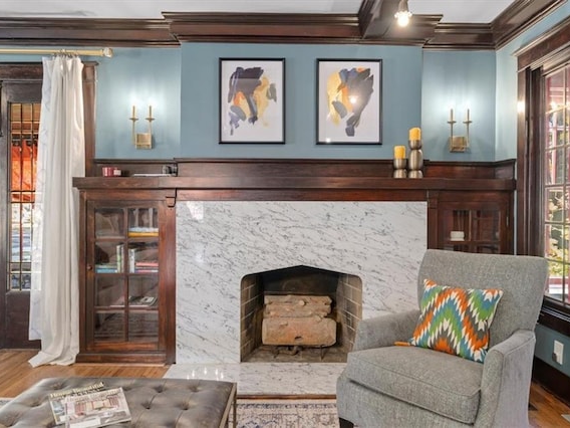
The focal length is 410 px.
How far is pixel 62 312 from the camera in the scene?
10.7 feet

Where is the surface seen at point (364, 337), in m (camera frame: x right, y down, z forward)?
(0.42, 0.65, 2.14)

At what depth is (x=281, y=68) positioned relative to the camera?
10.8ft

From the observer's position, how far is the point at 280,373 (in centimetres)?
296

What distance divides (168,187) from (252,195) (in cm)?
64

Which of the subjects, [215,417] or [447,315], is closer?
[215,417]

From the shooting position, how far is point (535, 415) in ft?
7.83

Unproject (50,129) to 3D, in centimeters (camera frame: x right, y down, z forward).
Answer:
(-187, -68, 330)

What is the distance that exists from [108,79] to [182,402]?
9.41 ft

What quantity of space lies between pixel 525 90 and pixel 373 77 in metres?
1.14

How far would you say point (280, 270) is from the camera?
11.8 ft

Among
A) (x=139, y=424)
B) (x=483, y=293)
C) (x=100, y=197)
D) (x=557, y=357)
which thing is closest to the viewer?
(x=139, y=424)

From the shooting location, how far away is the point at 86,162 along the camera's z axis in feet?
11.4

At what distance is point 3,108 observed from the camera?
3520 millimetres

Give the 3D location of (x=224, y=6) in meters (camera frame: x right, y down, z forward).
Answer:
(-0.46, -1.58, 3.11)

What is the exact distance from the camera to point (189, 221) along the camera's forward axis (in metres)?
3.16

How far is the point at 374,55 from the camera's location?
330cm

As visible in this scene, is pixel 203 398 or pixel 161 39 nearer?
pixel 203 398

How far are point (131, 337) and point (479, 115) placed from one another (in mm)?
3419

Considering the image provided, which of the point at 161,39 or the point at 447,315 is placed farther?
the point at 161,39

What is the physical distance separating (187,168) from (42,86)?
55.7 inches

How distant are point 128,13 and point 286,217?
2.06m

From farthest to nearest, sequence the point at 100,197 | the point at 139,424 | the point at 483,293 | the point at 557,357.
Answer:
the point at 100,197 > the point at 557,357 > the point at 483,293 > the point at 139,424
